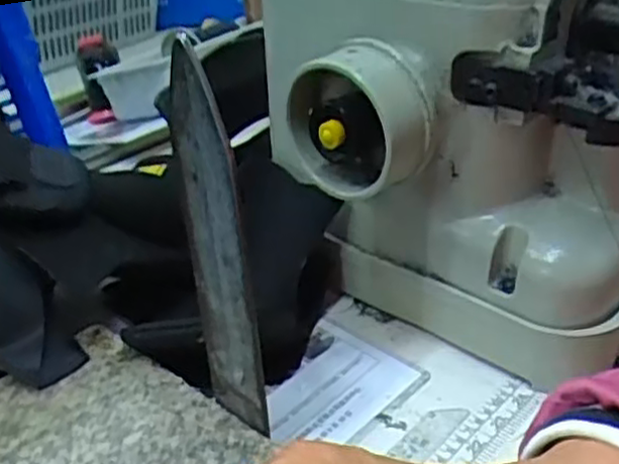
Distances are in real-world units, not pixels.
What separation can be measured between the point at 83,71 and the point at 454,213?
0.581 metres

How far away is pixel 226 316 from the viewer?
38.2 centimetres

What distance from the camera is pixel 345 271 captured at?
547 mm

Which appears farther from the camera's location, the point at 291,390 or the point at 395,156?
the point at 291,390

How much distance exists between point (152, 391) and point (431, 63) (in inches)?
9.93

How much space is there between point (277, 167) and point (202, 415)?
0.198m

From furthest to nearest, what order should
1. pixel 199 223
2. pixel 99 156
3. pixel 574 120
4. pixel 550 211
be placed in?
pixel 99 156 > pixel 550 211 > pixel 574 120 > pixel 199 223

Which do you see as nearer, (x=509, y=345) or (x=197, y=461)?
(x=197, y=461)

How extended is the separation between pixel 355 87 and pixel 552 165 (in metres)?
0.151

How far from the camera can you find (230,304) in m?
0.375

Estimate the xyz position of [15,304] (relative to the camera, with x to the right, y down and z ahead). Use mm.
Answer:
(-182, 45, 458)

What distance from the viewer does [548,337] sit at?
448 millimetres

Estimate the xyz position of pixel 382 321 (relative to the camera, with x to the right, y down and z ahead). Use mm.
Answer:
(53, 64, 532)

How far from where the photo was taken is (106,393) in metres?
0.436

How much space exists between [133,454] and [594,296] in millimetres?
281

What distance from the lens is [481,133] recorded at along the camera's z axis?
0.438 meters

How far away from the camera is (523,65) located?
1.334 feet

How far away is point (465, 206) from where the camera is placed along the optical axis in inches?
18.43

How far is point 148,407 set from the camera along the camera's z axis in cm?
42.5

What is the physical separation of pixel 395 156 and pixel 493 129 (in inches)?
3.19

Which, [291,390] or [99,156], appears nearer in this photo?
[291,390]

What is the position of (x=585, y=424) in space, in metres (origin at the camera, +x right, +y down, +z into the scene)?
(0.080, 0.056, 0.215)

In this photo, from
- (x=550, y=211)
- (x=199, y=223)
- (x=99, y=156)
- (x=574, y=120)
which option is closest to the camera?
(x=199, y=223)
